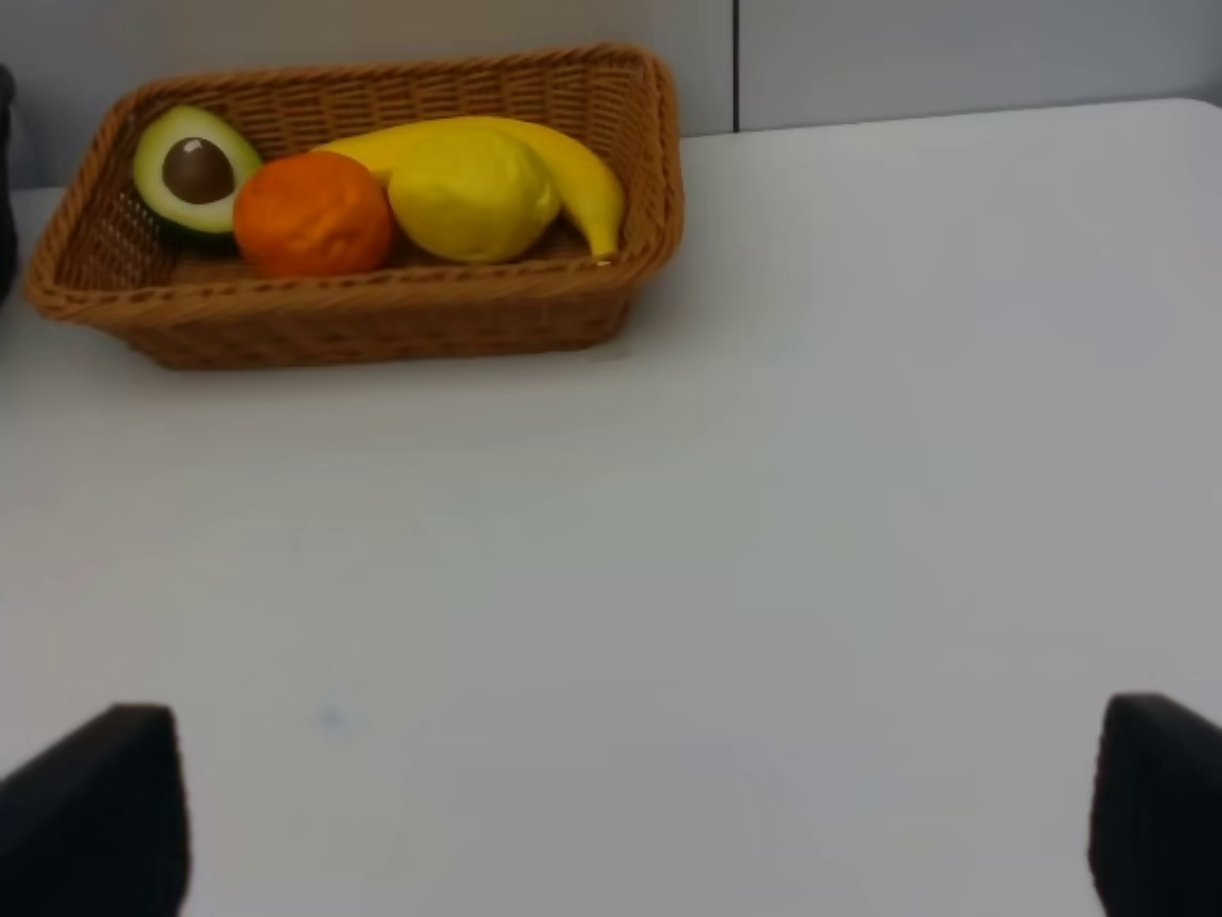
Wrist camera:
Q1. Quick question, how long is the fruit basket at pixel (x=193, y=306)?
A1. 29.6 centimetres.

